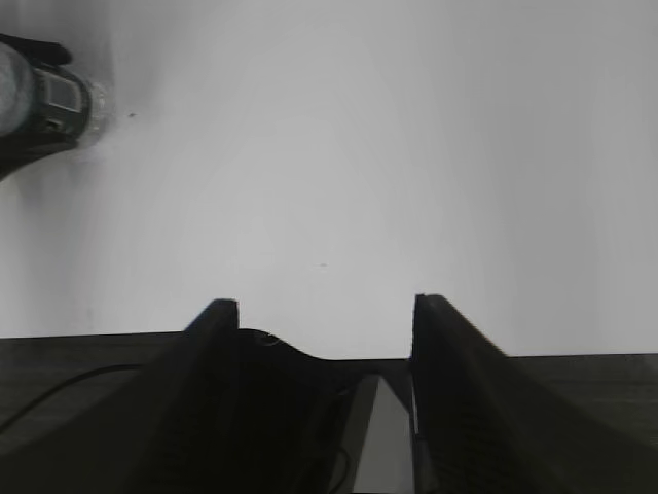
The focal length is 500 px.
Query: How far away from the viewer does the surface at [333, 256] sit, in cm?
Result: 35.6 cm
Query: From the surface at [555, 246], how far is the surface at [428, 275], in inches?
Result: 3.2 in
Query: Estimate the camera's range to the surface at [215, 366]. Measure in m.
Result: 0.098 m
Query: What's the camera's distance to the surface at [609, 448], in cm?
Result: 6.4 cm
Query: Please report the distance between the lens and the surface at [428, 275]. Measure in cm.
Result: 34.3 cm
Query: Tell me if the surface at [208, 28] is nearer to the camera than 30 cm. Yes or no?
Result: No
